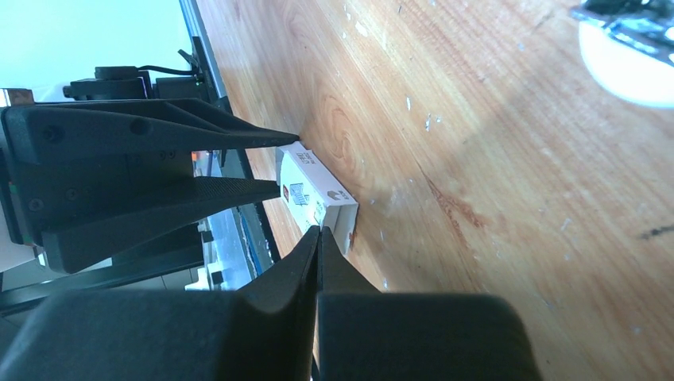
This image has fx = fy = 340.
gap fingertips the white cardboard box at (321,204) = 13 millimetres
